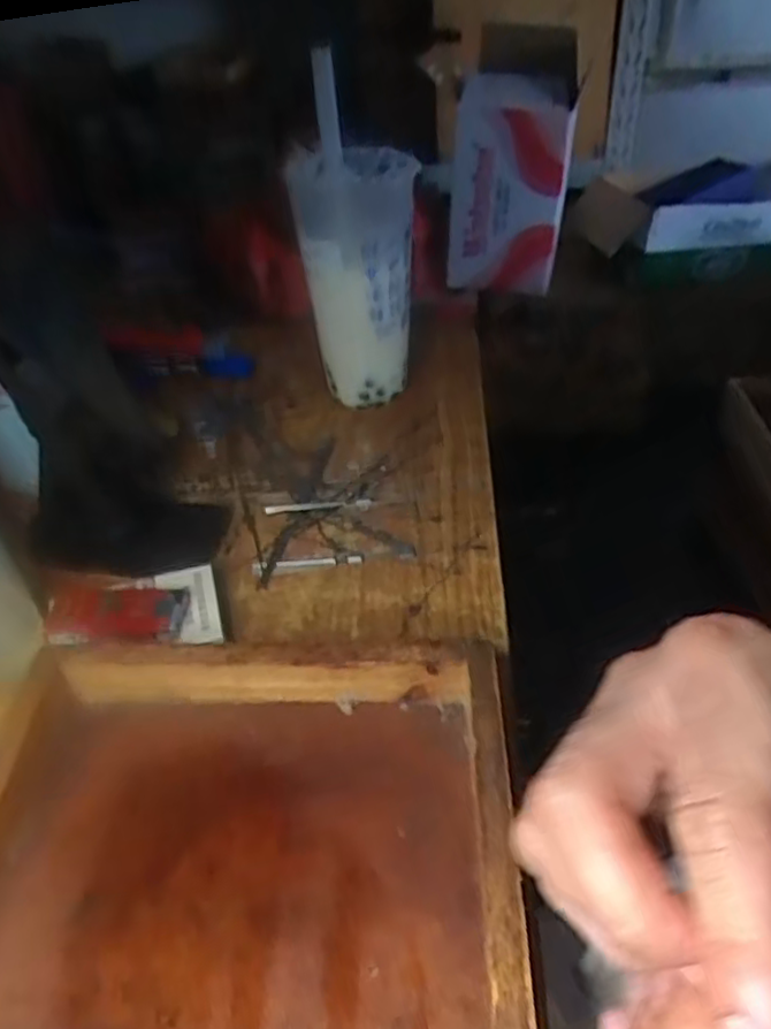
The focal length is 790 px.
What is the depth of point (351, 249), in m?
0.474
